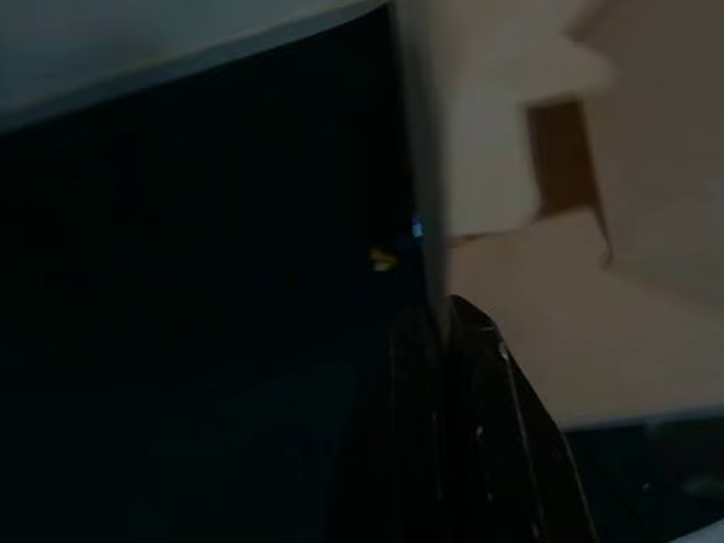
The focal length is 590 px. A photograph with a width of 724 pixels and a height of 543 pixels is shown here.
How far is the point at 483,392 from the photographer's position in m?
0.075

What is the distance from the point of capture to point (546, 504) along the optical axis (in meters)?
0.064

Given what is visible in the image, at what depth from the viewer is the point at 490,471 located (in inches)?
2.60

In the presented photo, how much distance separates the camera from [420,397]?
0.077 m

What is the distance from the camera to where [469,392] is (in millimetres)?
76

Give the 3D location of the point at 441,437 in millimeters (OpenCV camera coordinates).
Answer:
(10, 20, 73)

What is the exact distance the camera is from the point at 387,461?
0.069 metres

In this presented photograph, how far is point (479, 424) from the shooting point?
0.071 metres

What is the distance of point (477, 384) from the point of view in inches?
3.01

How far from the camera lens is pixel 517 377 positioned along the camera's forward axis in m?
0.079
